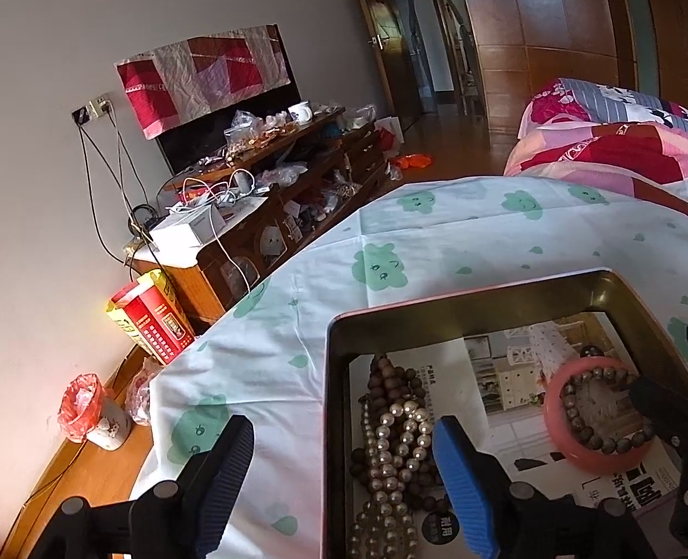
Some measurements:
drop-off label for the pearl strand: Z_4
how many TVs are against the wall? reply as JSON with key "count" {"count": 1}
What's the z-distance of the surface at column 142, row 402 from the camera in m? 0.914
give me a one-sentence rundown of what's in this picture A wrist or gripper camera looks down at an open metal tin of beaded jewellery on a white cloth with green prints, with a cluttered TV cabinet and a bed in the room behind.
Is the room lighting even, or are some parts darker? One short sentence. It's uneven, with the cabinet side and the inside of the tin darker than the brighter bedding and tablecloth.
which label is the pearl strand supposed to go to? Z_4
